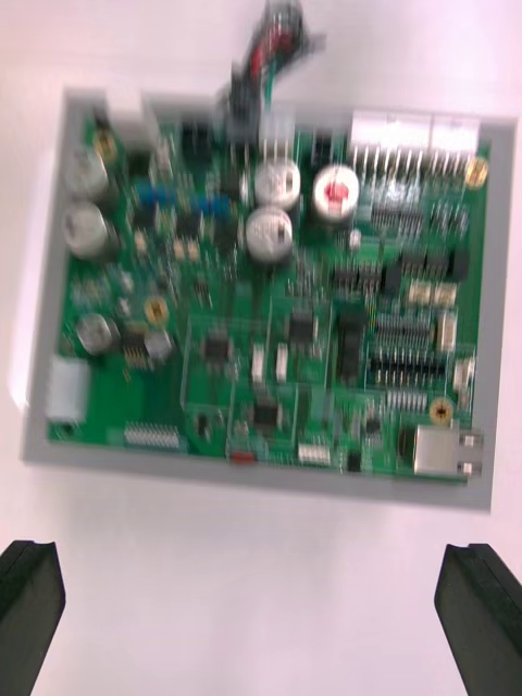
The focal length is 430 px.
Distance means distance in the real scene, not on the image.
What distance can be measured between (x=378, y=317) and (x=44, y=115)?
333 mm

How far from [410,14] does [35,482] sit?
46.8 centimetres

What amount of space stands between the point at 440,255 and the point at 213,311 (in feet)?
0.311

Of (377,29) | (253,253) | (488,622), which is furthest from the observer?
(377,29)

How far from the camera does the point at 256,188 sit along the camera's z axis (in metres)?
0.163

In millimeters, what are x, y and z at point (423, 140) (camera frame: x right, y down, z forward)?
(66, -82, 167)

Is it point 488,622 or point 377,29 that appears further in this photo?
point 377,29

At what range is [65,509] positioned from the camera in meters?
0.318

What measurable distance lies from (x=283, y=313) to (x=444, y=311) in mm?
64

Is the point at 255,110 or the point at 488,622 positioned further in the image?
the point at 255,110

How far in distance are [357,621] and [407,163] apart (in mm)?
298

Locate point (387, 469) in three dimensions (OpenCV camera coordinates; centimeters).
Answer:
(5.3, 4.8, 17.1)

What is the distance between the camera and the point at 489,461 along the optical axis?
6.57 inches

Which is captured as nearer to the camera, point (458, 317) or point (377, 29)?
point (458, 317)

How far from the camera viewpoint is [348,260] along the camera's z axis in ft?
0.572

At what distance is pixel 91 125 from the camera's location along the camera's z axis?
0.588 feet

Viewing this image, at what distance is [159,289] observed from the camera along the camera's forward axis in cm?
17.8

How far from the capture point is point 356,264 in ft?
0.571

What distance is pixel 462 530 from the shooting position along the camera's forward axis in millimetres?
301

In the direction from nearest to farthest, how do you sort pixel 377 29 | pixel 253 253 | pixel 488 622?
pixel 488 622 < pixel 253 253 < pixel 377 29

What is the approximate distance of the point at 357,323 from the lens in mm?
173

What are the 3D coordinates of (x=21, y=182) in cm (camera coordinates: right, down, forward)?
(-18.8, -13.5, 34.1)

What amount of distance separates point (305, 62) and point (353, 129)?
0.221 meters
